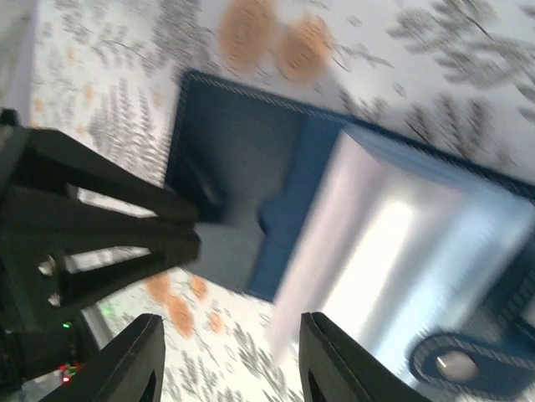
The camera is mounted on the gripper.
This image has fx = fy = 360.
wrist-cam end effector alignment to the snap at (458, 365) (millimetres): 74 to the right, 27 down
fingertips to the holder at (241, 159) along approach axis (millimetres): 93
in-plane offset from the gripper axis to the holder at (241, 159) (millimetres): 1 to the right, 17 up
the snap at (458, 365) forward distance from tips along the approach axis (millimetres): 14
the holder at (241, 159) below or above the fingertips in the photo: above
